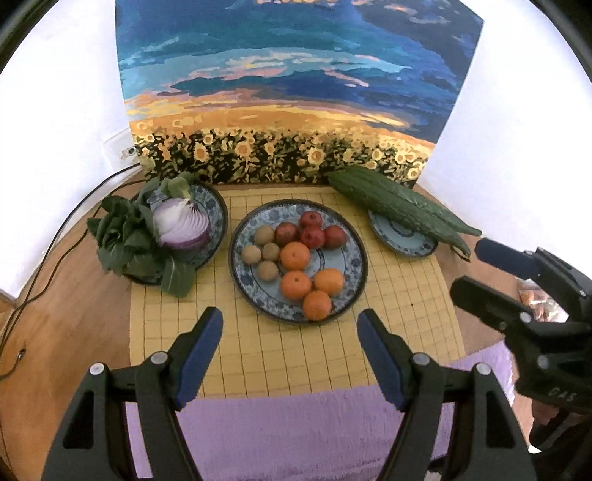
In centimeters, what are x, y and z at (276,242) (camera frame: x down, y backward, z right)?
(0.2, -28.8, -2.4)

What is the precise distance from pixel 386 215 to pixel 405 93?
193 millimetres

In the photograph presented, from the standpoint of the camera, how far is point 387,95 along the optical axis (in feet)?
0.874

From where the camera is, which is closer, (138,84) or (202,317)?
(202,317)

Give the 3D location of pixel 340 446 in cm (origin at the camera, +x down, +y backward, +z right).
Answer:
(22.7, -18.0, 5.2)

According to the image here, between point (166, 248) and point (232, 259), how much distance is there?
0.261 feet

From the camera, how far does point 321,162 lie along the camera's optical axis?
354 millimetres

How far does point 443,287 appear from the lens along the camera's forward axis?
31.9 cm

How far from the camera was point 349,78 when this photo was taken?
244 mm

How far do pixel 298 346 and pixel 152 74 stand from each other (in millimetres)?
375

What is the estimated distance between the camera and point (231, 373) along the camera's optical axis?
217mm

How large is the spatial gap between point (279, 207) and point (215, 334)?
24.4cm

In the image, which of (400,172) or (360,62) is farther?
(400,172)

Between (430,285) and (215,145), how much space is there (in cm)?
38.4

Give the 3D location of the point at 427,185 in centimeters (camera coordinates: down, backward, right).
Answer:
(-12.0, -43.6, 28.4)

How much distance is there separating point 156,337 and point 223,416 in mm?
119

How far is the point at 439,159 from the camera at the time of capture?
0.373 metres

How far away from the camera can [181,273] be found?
23.6 cm

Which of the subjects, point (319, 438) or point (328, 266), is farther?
point (328, 266)

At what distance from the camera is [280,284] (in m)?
0.274

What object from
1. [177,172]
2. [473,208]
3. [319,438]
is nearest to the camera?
[319,438]

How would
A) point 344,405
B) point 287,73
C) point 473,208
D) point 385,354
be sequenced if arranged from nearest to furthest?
point 385,354 → point 344,405 → point 287,73 → point 473,208

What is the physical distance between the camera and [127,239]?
0.191 meters
